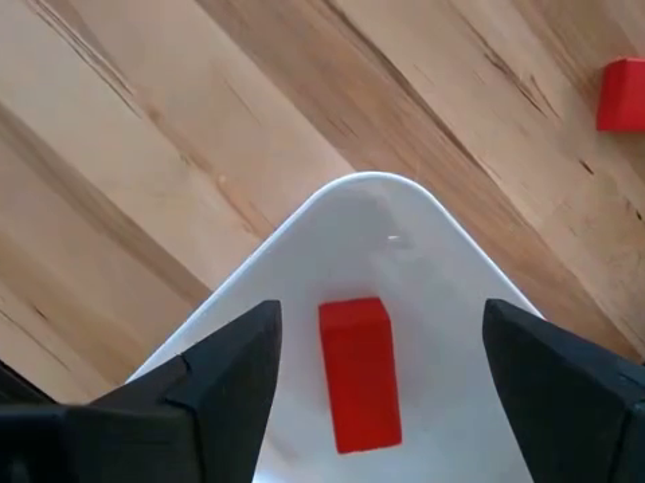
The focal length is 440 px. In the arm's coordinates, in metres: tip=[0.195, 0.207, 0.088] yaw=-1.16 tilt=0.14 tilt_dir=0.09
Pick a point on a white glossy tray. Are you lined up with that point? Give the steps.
White glossy tray: at (376, 230)
Where the gripper would land: (358, 234)
Gap right in the picture ≈ 0.008 m
Gap up in the picture ≈ 0.002 m
Picture right, in the arm's axes = (cos(yaw), sin(yaw)) = (cos(-1.16), sin(-1.16)) = (0.399, -0.917)
Picture up, in the arm's axes = (-sin(yaw), cos(yaw)) = (0.917, 0.399)
Move = gap right × picture right + gap up × picture up = 0.008 × (0.399, -0.917) + 0.002 × (0.917, 0.399) = (0.005, -0.007) m
Target = tip + move = (0.195, 0.207) + (0.005, -0.007) = (0.200, 0.200) m
Distance to move = √(0.005² + (-0.007)²) = 0.009 m
Lined up (within 0.02 m)? 0.009 < 0.02, so yes
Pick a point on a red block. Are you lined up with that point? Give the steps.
Red block: at (358, 369)
Where the gripper would land: (358, 234)
Gap right in the picture ≈ -0.002 m
Gap up in the picture ≈ -0.048 m
Picture right, in the arm's axes = (cos(yaw), sin(yaw)) = (cos(-1.16), sin(-1.16)) = (0.399, -0.917)
Picture up, in the arm's axes = (-sin(yaw), cos(yaw)) = (0.917, 0.399)
Move = gap right × picture right + gap up × picture up = -0.002 × (0.399, -0.917) + (-0.048) × (0.917, 0.399) = (-0.045, -0.017) m
Target = tip + move = (0.195, 0.207) + (-0.045, -0.017) = (0.150, 0.190) m
Distance to move = √((-0.045)² + (-0.017)²) = 0.048 m
Lined up (within 0.02 m)? 0.048 ≥ 0.02, so no
